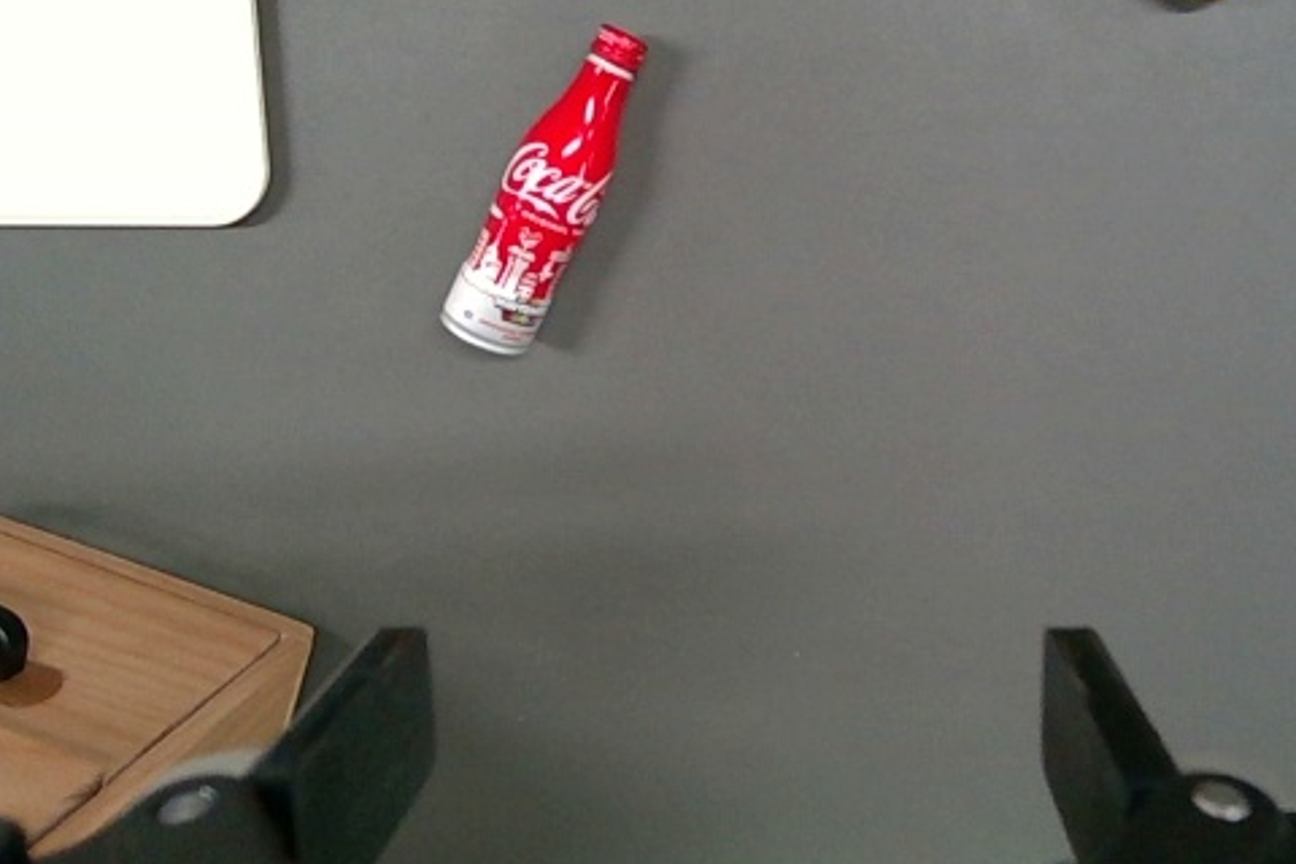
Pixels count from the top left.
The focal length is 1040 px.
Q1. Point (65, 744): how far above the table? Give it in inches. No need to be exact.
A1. Approximately 6 inches

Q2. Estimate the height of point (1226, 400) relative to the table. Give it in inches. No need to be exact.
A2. Approximately 0 inches

